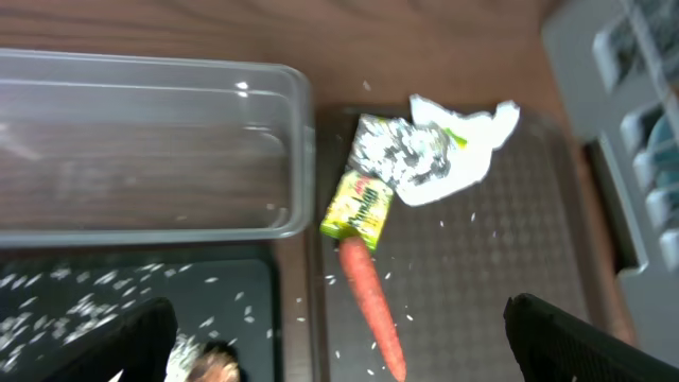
How far do the fingertips need to slide left or right to match up with the carrot at <354, 254> (centimeters)?
1 right
does the tool need to go right to center on the yellow-green wrapper at <357, 212>
Yes or no?
Yes.
How far is it from the fingertips to the brown tray at <460, 261> (centimeters)? Digits only.
28
For this image, determine the depth of the carrot at <354, 254>. Measure in centimeters. Digits only.
30
